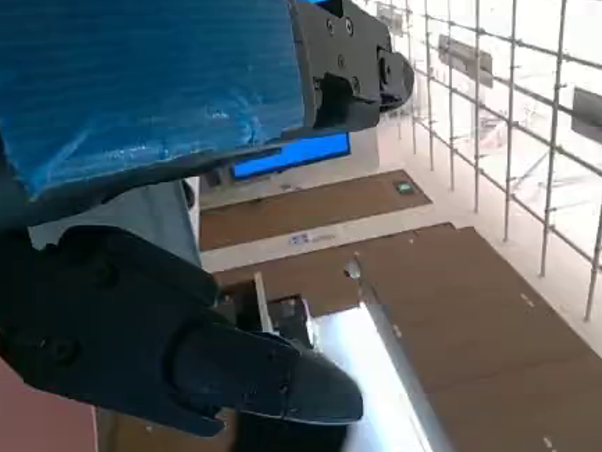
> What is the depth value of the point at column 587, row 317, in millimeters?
That's 3115 mm.
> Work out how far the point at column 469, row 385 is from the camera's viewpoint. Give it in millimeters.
Depth: 2615 mm.
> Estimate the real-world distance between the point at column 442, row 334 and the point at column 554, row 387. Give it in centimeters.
Approximately 63.5 cm.
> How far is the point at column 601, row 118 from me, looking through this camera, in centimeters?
Roughly 319.8 cm from the viewpoint.
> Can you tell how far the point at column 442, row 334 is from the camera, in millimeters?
It's roughly 2960 mm from the lens.
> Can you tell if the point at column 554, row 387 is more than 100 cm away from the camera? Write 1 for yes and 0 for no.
1
